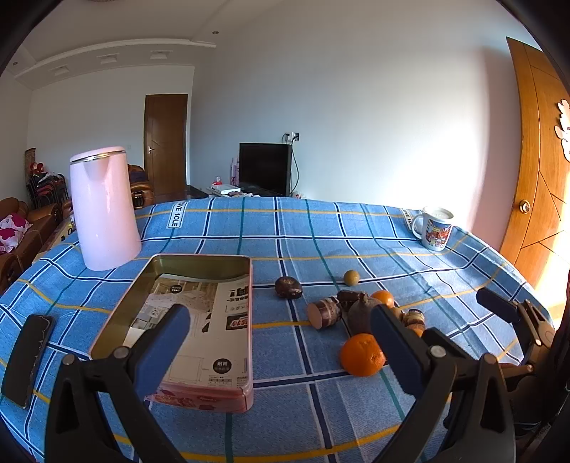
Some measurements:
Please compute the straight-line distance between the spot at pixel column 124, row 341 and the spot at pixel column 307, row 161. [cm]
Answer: 176.7
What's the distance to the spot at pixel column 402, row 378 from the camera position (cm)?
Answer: 6.4
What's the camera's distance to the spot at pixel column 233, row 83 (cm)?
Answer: 224.4
